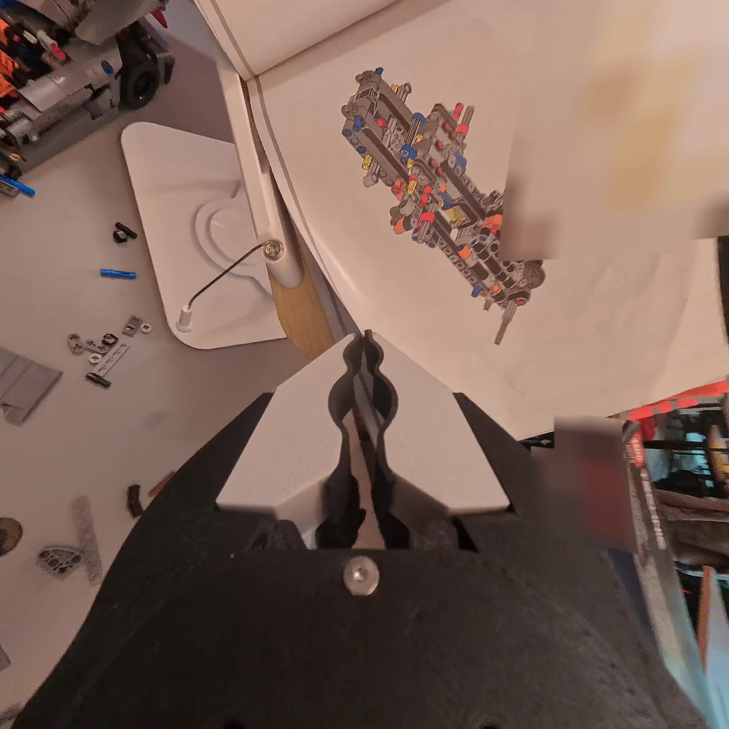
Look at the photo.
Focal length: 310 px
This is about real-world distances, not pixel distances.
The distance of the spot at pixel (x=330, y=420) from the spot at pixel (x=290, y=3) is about nineteen centimetres.
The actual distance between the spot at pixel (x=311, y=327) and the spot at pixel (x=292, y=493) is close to thirteen centimetres.
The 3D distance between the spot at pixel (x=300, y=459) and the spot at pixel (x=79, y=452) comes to twenty-six centimetres.
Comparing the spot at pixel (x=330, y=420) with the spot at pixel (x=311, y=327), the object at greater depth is the spot at pixel (x=311, y=327).
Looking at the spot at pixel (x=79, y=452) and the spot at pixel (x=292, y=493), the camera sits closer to the spot at pixel (x=292, y=493).
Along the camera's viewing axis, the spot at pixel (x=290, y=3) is fourteen centimetres out.
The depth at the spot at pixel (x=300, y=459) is seven centimetres.
